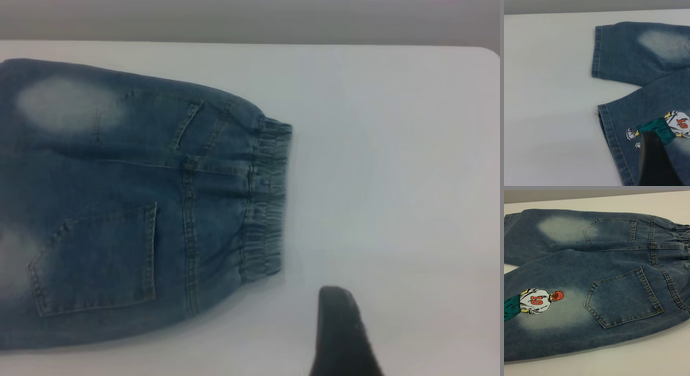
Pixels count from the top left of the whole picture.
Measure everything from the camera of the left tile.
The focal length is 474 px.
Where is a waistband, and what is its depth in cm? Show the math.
Pixel: (263, 203)
Edge pixels: (250, 199), (285, 202)
Size in the image = √((285 − 250)² + (202 − 199)²) = 35 px
Physical size ≈ 4.0 cm
Distance = focal length × physical size / size in the image = 474 × 4.0 / 35 = 54.2 cm
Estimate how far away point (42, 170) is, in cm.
57.9
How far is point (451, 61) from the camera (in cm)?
69.4
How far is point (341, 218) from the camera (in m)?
0.53
